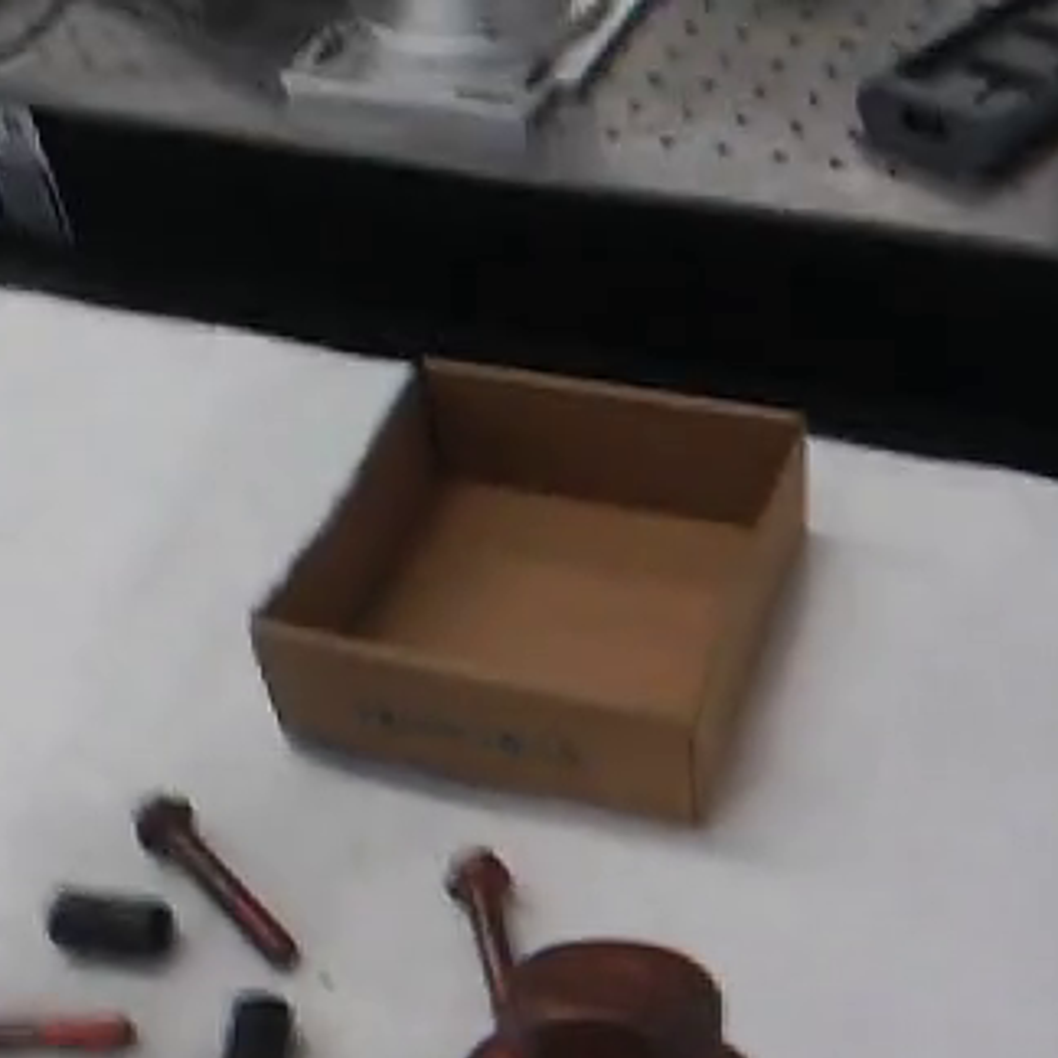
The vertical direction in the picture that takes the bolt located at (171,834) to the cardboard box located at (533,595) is up.
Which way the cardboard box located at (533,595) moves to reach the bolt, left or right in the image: left.
